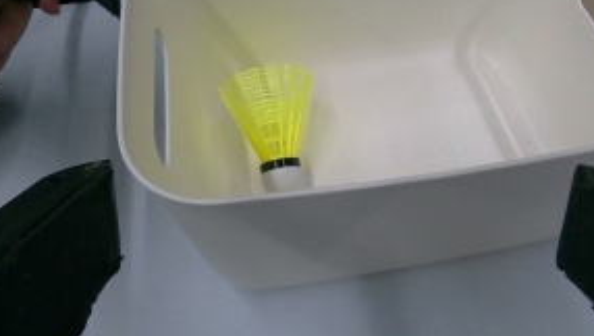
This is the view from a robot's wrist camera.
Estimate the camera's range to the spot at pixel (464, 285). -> about 280 millimetres
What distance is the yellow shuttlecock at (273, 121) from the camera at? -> about 289 millimetres
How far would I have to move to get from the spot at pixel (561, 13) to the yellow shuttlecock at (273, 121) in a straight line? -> about 199 millimetres
